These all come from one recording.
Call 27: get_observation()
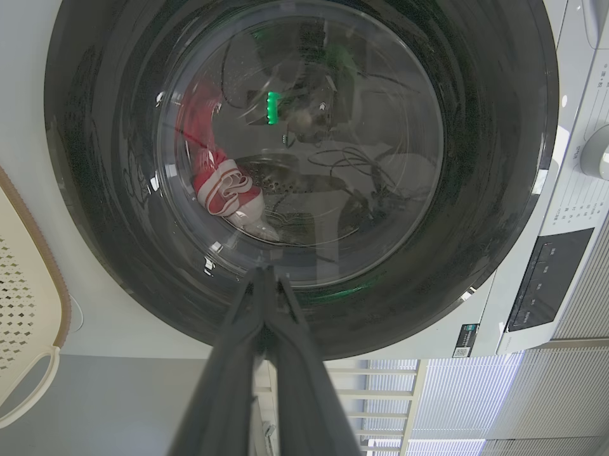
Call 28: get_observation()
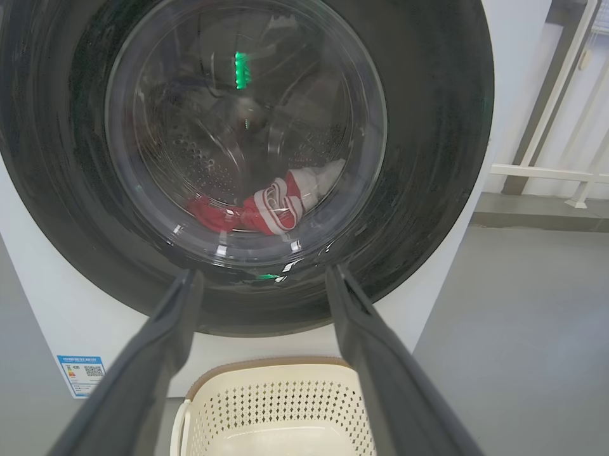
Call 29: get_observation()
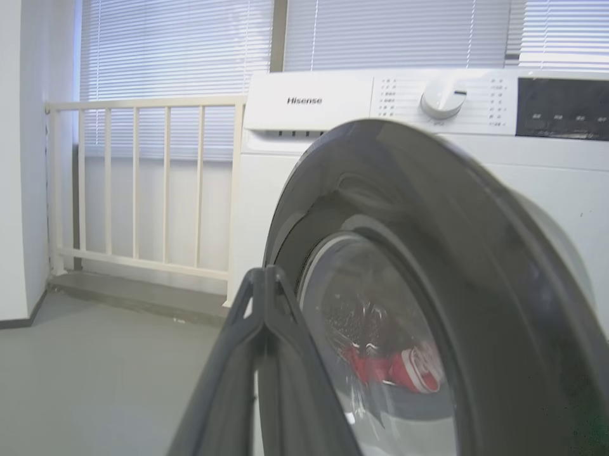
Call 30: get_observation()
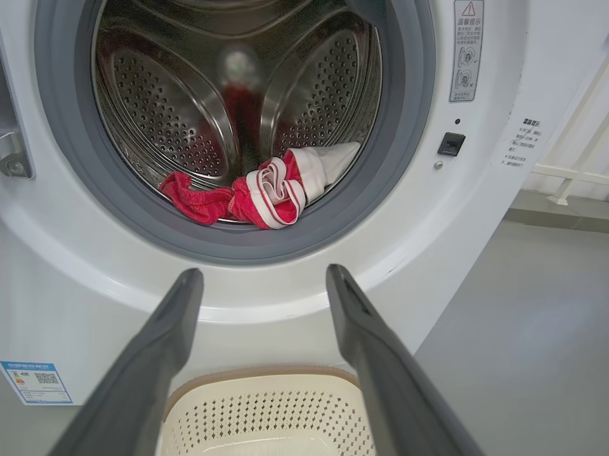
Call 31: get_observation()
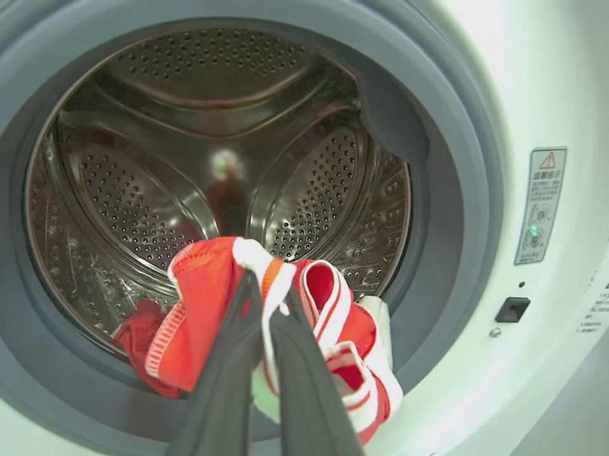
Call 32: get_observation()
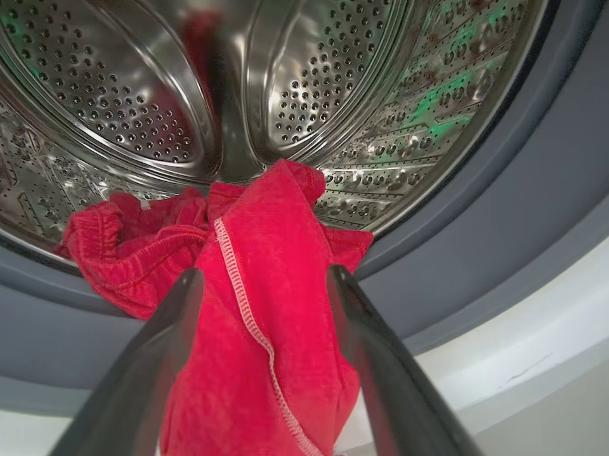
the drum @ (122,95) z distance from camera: 35.7 centimetres
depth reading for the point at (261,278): 15.3 centimetres
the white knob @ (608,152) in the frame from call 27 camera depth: 31.0 centimetres
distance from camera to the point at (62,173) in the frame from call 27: 27.4 centimetres
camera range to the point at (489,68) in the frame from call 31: 14.9 centimetres
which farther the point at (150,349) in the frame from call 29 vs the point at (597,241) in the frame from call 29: The point at (150,349) in the frame from call 29
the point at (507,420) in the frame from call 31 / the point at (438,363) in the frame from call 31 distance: 9.6 centimetres
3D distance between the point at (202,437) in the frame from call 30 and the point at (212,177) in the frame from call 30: 44.4 centimetres
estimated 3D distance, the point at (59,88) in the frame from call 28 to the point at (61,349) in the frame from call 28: 36.7 centimetres
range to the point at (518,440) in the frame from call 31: 30.3 centimetres
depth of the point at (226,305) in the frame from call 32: 14.6 centimetres
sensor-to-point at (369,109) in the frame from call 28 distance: 33.7 centimetres
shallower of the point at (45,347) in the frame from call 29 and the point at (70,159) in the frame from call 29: The point at (45,347) in the frame from call 29
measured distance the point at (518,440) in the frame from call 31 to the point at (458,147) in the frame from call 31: 30.3 centimetres
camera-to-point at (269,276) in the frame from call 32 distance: 15.3 centimetres
